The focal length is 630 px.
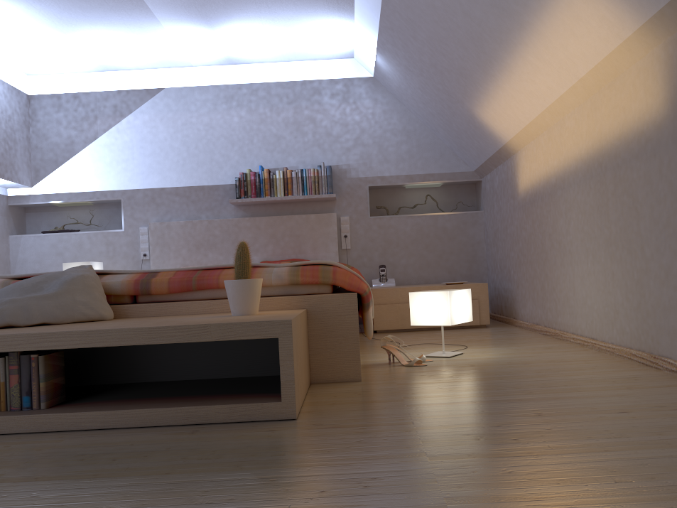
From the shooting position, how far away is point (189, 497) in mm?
1265

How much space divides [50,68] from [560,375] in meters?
5.06

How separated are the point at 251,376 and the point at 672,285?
164 centimetres

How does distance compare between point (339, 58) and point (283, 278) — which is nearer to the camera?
point (283, 278)

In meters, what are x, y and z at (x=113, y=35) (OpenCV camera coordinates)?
(-1.74, -1.68, 4.92)

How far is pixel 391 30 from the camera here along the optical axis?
4390 mm

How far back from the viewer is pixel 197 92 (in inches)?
224

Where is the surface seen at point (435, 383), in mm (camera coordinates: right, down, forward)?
(375, 498, 2413)

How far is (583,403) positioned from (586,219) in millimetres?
1505

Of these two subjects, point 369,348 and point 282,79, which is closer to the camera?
point 369,348

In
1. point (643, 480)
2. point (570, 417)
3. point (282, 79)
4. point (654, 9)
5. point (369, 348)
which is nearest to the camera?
point (643, 480)

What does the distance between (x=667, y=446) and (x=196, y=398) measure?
136cm

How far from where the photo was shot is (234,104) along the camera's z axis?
5671 mm

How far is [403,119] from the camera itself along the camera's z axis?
5.64 metres

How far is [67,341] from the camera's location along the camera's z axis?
1.93 m

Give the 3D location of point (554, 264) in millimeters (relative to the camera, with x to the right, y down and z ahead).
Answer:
(1280, 63, 3715)

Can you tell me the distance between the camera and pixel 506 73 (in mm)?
3549

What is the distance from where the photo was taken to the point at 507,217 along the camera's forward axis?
187 inches

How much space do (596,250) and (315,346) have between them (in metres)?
1.50

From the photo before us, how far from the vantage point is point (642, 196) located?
2559mm

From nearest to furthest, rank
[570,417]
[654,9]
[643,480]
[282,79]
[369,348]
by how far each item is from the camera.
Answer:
1. [643,480]
2. [570,417]
3. [654,9]
4. [369,348]
5. [282,79]

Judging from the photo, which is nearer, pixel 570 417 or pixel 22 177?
pixel 570 417

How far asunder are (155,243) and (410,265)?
225cm
